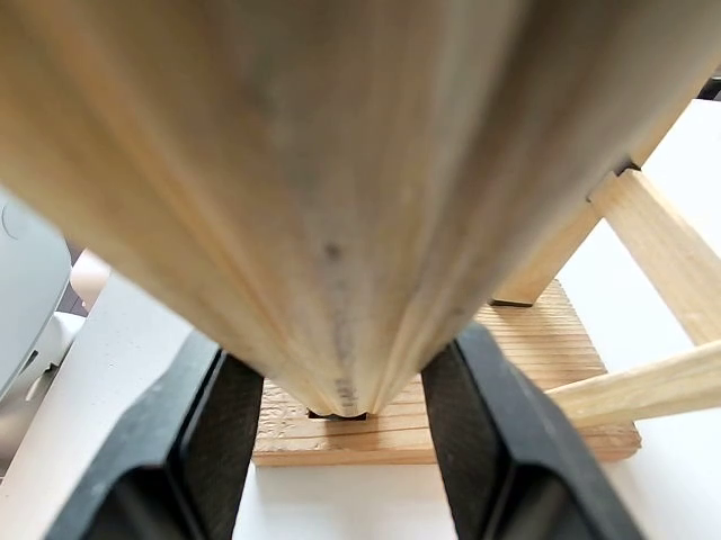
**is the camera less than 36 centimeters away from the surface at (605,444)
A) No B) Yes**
B)

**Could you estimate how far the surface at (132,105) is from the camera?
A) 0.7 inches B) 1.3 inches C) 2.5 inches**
B)

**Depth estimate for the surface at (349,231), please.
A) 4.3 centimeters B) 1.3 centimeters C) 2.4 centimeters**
A)

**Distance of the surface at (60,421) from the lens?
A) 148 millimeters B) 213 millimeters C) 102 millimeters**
B)

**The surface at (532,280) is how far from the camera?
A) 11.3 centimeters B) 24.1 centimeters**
B)

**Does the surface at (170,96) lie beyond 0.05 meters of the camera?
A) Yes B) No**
B)

